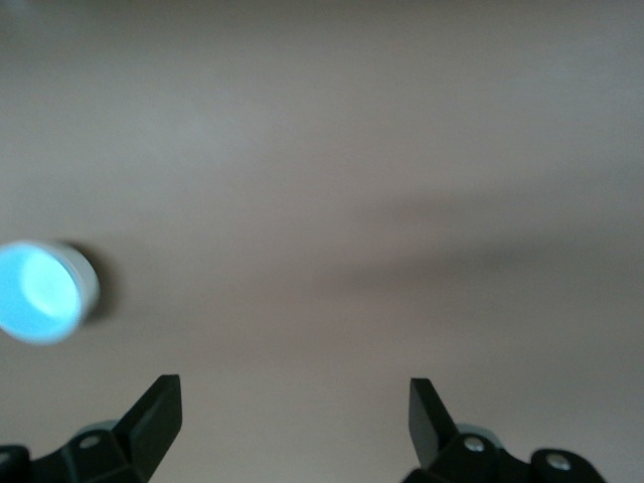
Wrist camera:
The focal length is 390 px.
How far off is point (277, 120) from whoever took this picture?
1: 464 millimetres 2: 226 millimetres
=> 1: 464 millimetres
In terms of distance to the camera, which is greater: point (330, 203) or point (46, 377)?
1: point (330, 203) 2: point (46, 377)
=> 2: point (46, 377)
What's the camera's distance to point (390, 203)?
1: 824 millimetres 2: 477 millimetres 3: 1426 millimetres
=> 2: 477 millimetres
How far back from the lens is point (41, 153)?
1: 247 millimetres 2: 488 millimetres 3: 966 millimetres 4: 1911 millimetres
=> 2: 488 millimetres
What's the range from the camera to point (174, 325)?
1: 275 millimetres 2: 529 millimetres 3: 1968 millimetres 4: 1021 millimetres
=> 2: 529 millimetres
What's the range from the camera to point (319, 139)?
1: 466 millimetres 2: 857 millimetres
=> 1: 466 millimetres
